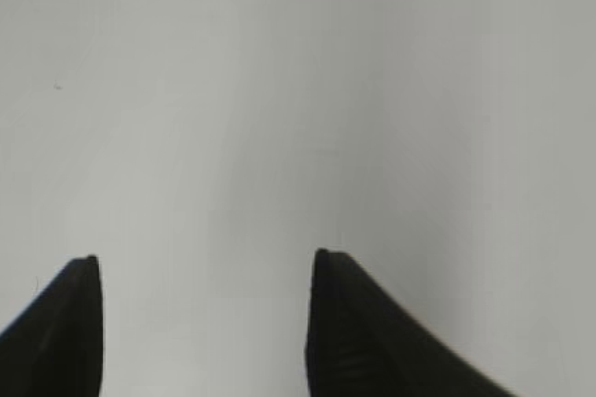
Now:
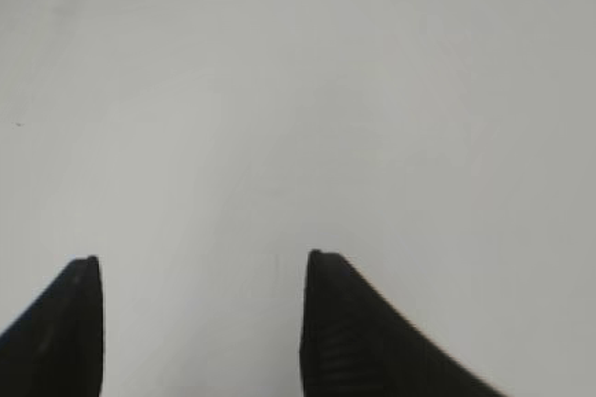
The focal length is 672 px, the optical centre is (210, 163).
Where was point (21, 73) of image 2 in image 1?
[55, 22]
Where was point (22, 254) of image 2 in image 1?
[81, 242]
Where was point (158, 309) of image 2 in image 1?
[221, 297]
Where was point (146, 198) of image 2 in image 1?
[201, 172]
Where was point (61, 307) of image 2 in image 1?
on the gripper
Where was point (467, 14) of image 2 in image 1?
out of view
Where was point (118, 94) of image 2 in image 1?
[164, 42]
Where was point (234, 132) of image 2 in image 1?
[294, 84]
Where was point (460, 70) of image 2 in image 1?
out of view
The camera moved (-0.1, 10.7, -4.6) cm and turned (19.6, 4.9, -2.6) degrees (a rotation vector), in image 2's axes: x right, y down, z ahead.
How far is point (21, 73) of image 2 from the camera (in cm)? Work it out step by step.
Same point in image 1: (55, 22)
Lens distortion: small
Without the rotation = (55, 22) rotated by (-19.6, -4.9, 2.6) degrees = (-3, 246)
Shift in y = 246 - 73 = 173 px
Pixels from centre = 246 - 163 = 83 px
Depth = (focal length * move down - pixels from centre * move ahead) / shift = (672 * 10.7 - 83 * (-4.6)) / 173 = (7190.4 - (-381.8)) / 173 = 7572.2 / 173 = 43.8 cm
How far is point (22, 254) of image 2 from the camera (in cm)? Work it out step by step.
Same point in image 1: (81, 242)
Lens distortion: small
Without the rotation = (81, 242) rotated by (-19.6, -4.9, 2.6) degrees = (-7, 492)
Shift in y = 492 - 254 = 238 px
Pixels from centre = 492 - 163 = 329 px
Depth = (focal length * move down - pixels from centre * move ahead) / shift = (672 * 10.7 - 329 * (-4.6)) / 238 = (7190.4 - (-1513.4)) / 238 = 8703.8 / 238 = 36.6 cm
